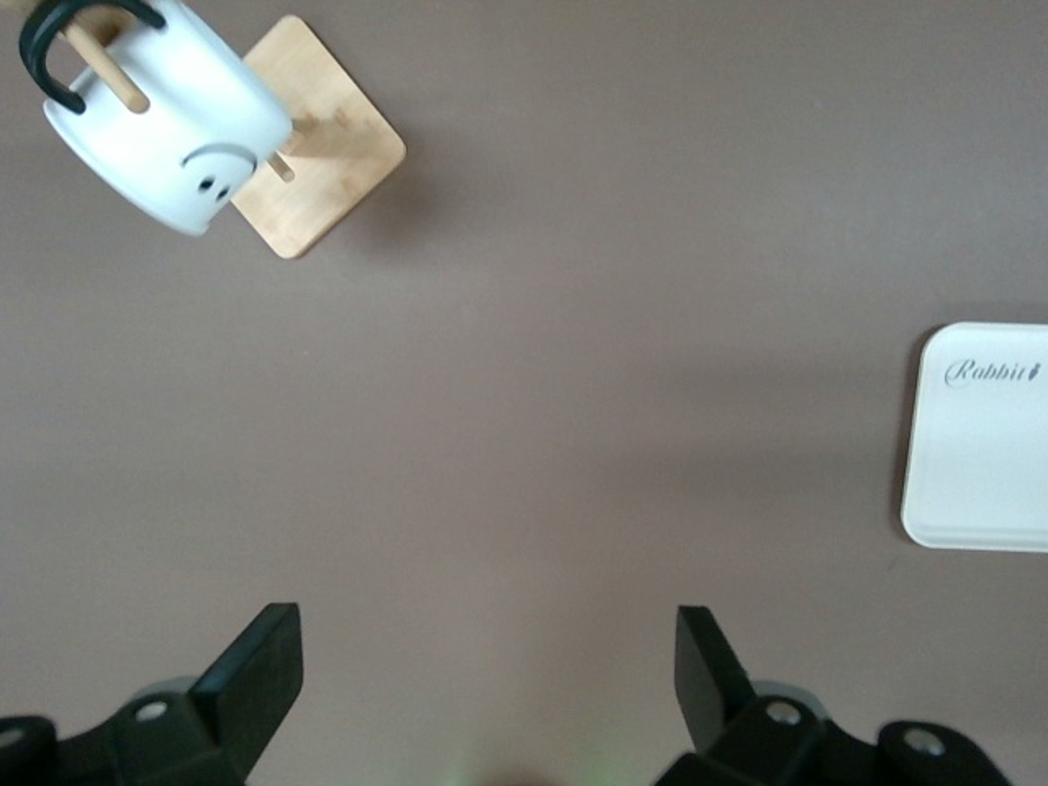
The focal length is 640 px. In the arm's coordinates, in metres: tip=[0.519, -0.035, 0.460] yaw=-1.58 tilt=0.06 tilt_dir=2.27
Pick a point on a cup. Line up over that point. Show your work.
Cup: pixel (172, 117)
Going straight down, the gripper lands at: (540, 403)
Offset right in the picture: about -0.165 m
Offset up in the picture: about 0.182 m
Picture right, in the arm's axes = (cos(yaw), sin(yaw)) = (cos(-1.58), sin(-1.58)) = (-0.009, -1.000)
Picture up, in the arm's axes = (-sin(yaw), cos(yaw)) = (1.000, -0.009)
Move = offset right * picture right + offset up * picture up = -0.165 * (-0.009, -1.000) + 0.182 * (1.000, -0.009) = (0.183, 0.163) m
Goal = tip + move = (0.519, -0.035) + (0.183, 0.163) = (0.702, 0.128) m
Length of the move = sqrt(0.183^2 + 0.163^2) = 0.245 m
Lined up before moving (within 0.02 m)? 0.245 >= 0.02, so no
